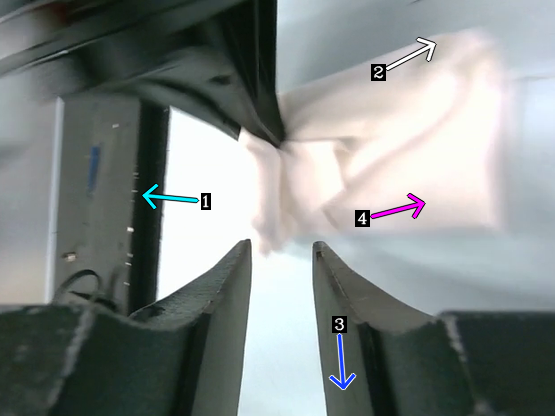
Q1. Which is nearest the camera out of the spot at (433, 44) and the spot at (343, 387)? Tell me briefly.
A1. The spot at (343, 387), by the look of it.

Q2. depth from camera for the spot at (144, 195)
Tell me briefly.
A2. About 28.8 centimetres.

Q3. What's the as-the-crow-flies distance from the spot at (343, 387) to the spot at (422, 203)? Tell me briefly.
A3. roughly 11.1 centimetres

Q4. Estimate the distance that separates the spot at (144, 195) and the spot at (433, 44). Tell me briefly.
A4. Looks like 23.3 centimetres.

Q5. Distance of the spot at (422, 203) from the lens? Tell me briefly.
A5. Estimated at 16.2 centimetres.

